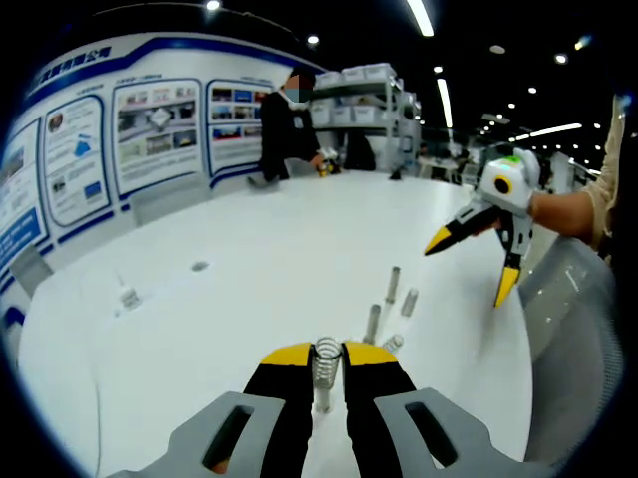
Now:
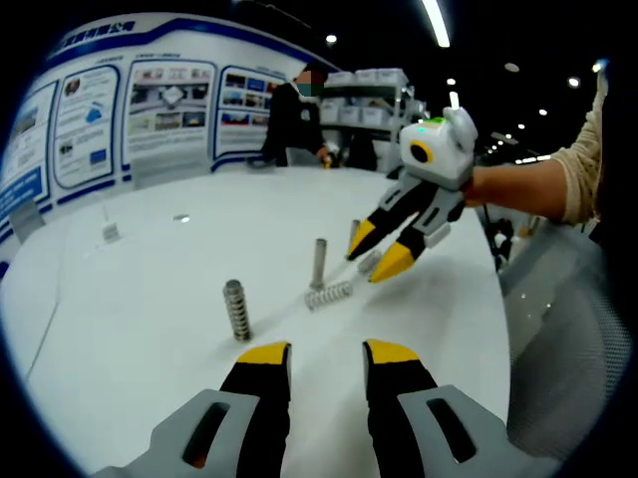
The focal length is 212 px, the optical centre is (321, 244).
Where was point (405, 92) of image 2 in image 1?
[394, 85]
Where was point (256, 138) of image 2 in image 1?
[251, 150]
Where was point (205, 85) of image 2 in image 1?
[192, 102]
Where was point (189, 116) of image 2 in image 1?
[180, 136]
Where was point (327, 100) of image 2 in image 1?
[316, 102]
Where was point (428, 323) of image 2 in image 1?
[466, 356]
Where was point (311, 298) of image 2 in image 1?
hidden
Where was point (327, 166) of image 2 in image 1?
[325, 174]
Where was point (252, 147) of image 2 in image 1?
[248, 160]
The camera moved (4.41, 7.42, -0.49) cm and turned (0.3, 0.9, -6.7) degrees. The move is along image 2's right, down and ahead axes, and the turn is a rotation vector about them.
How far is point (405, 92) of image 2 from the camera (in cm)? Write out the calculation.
In image 1: (394, 85)
Lens distortion: too large to triangulate
Depth ≈ 194.7 cm
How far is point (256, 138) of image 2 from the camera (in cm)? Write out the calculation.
In image 1: (251, 150)
Lens distortion: too large to triangulate
Depth ≈ 222.4 cm
